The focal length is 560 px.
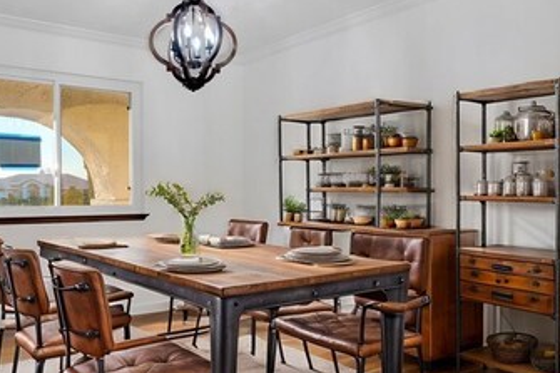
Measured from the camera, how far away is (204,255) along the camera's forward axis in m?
3.02

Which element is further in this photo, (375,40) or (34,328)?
(375,40)

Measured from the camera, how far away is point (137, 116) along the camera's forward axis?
5444 millimetres

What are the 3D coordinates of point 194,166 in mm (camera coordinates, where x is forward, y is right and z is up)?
(5860, -919, 213)

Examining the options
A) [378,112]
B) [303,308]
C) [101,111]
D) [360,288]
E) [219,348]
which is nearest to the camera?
[219,348]

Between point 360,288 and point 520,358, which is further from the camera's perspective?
point 520,358

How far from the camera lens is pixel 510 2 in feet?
13.0

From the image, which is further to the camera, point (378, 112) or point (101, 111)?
point (101, 111)

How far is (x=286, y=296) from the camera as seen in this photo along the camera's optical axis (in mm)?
2268

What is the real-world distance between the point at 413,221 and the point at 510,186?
0.76m

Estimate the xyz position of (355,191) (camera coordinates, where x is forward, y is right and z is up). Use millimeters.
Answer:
(4662, 591, -41)

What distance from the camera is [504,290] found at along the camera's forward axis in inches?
140

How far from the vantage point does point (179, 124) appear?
5.76 metres

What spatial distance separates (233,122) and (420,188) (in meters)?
2.45

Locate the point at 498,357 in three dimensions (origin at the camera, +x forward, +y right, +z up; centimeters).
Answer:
(365, 133, -105)

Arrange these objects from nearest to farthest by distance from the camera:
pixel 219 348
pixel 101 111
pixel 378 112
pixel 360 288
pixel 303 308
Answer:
pixel 219 348 → pixel 360 288 → pixel 303 308 → pixel 378 112 → pixel 101 111

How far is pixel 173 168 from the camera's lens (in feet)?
18.7

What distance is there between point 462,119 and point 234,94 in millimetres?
2728

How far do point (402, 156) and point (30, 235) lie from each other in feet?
10.7

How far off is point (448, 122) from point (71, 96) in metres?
3.33

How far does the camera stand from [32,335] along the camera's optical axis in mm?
2686

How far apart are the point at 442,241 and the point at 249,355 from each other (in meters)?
1.56

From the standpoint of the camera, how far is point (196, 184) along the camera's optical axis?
5.87 meters
